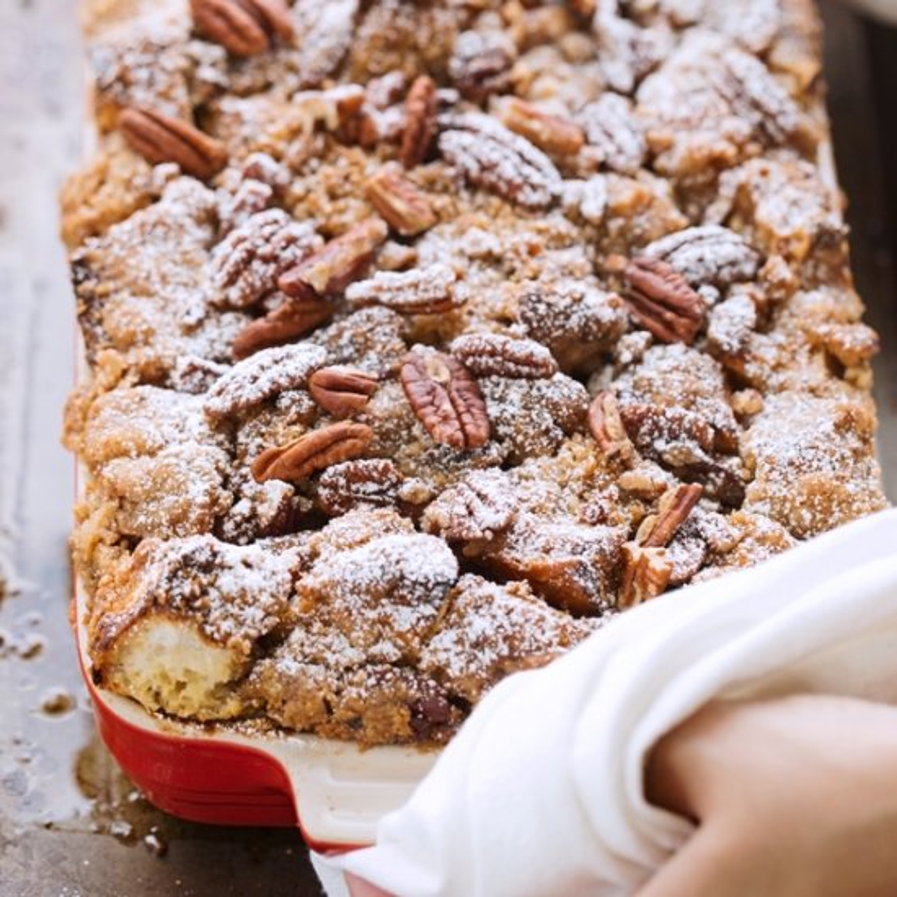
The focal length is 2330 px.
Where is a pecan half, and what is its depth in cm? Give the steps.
Location: (313, 452)
Endpoints: (253, 473), (372, 431)
Size in the image = sqrt((372 - 253)**2 + (473 - 431)**2) = 126 px
Actual size ~ 3.3 cm
Depth = focal length * actual size / size in the image = 2330 * 3.3 / 126 = 61.0 cm
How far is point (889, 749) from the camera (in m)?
0.519
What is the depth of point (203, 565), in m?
0.586
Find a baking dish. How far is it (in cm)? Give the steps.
Location: (253, 768)
Endpoints: (97, 723), (400, 804)
Size in the image = sqrt((400 - 97)**2 + (804 - 723)**2) = 314 px
Actual size ~ 7.9 cm
Depth = focal length * actual size / size in the image = 2330 * 7.9 / 314 = 58.6 cm
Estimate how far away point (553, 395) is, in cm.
62.9
